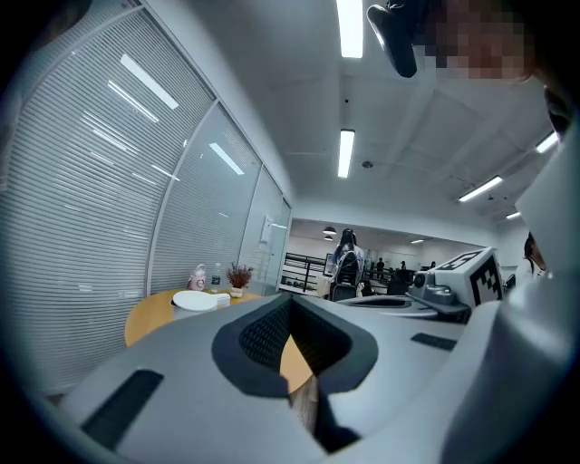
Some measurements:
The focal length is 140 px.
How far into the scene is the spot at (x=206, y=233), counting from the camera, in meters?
1.11
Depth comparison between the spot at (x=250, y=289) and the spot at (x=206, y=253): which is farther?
spot at (x=250, y=289)
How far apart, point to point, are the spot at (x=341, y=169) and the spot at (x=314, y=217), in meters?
1.52
